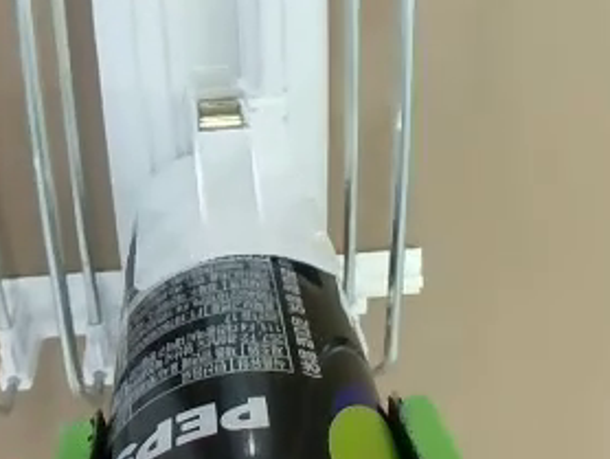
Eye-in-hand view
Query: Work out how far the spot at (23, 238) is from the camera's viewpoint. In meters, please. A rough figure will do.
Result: 0.24 m
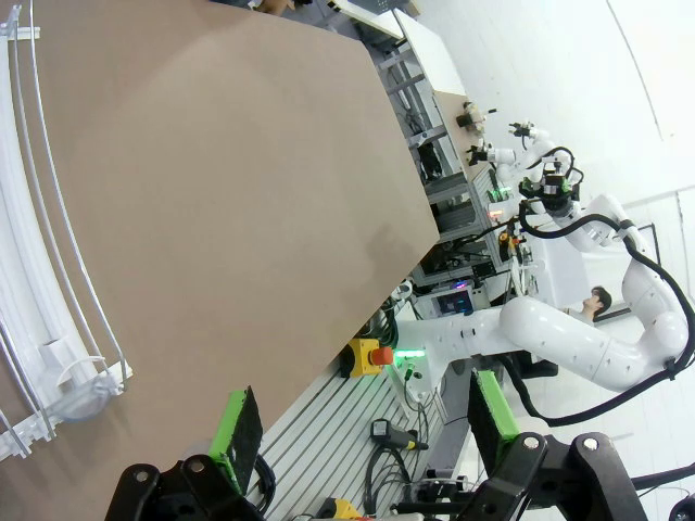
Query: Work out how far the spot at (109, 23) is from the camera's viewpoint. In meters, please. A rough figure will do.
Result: 0.34 m
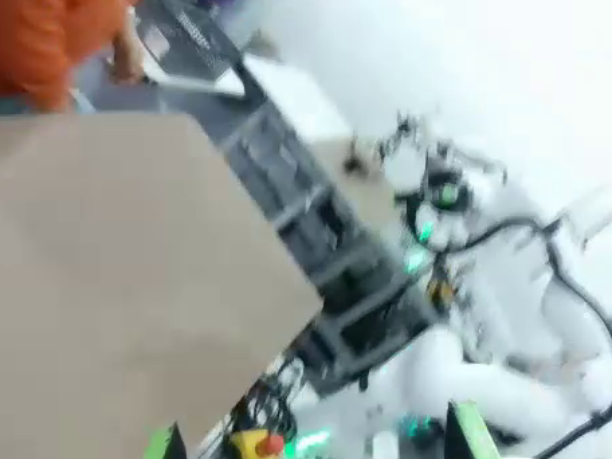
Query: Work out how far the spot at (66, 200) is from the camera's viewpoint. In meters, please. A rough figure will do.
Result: 0.69 m
